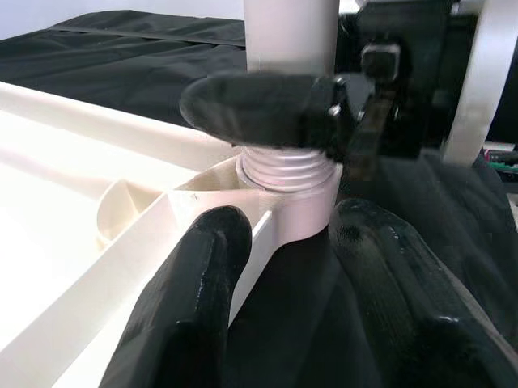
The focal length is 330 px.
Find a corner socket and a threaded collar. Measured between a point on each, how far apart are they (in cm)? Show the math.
Corner socket: pixel (295, 190), depth ~ 14.6 cm
Threaded collar: pixel (283, 166), depth ~ 13.9 cm
Offset across the image ~ 1.2 cm
Depth offset = 14.6 - 13.9 = 0.7 cm
Straight-line distance = sqrt(offset across the image**2 + depth offset**2) = sqrt(1.2**2 + 0.7**2) = 1.4 cm
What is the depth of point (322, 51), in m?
0.116
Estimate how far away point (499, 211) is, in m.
0.185
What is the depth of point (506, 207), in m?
0.187
